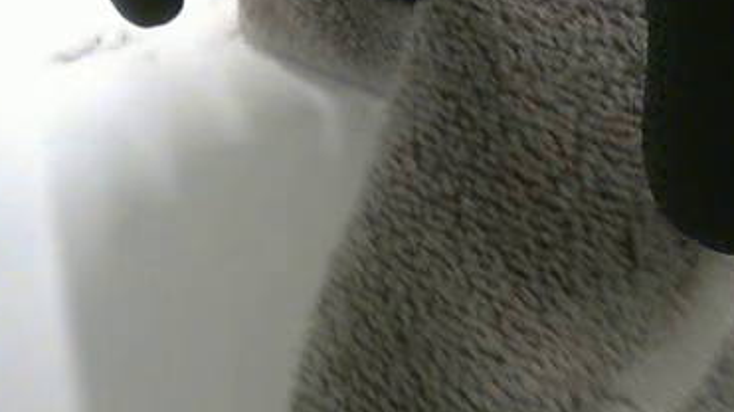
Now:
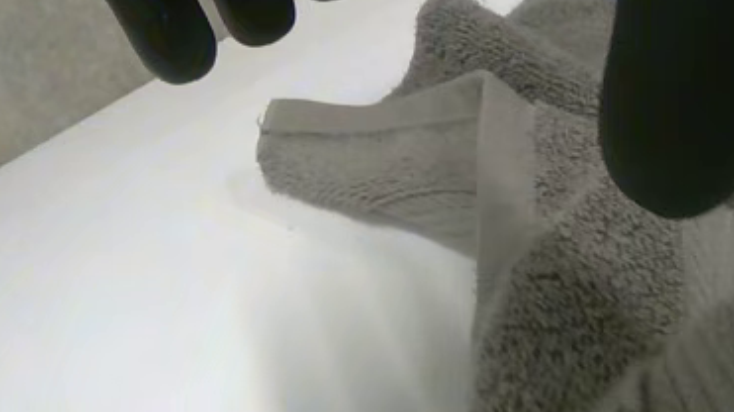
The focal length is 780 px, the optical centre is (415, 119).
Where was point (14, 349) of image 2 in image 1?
out of view
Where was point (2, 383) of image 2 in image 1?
out of view
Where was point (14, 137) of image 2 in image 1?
out of view
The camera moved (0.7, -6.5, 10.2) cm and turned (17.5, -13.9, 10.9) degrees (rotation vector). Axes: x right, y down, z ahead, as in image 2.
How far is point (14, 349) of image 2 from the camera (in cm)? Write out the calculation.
Same point in image 1: out of view, so can't triangulate
Depth: about 36.4 cm
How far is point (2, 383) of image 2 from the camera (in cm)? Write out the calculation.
Same point in image 1: out of view, so can't triangulate
Depth: about 34.1 cm
